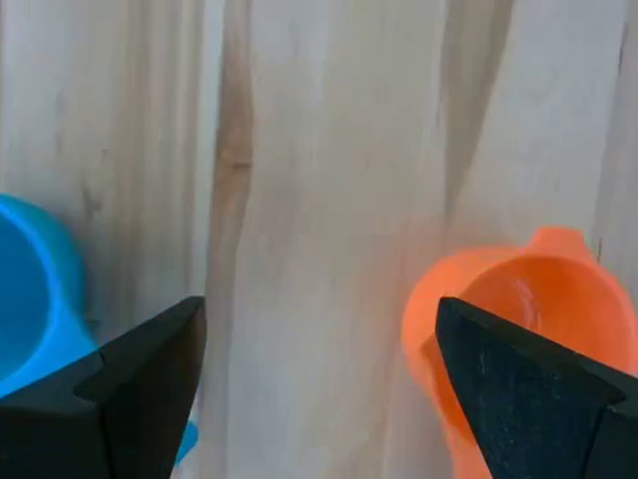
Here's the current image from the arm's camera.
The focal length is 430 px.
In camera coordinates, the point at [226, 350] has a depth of 19 centimetres.
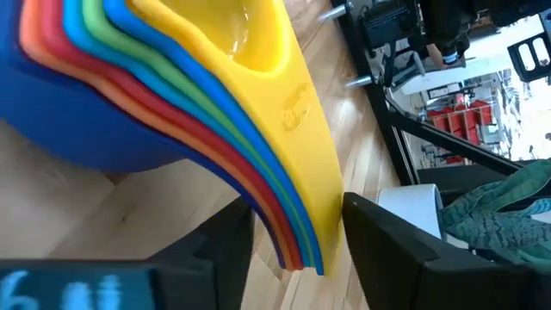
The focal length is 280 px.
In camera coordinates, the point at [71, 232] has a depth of 10 centimetres.
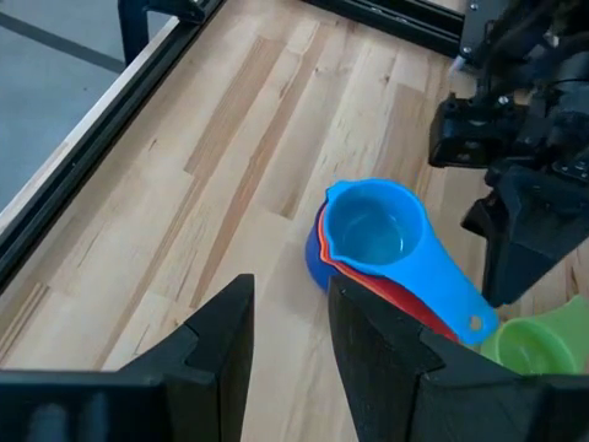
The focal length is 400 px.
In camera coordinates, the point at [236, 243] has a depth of 35 centimetres.
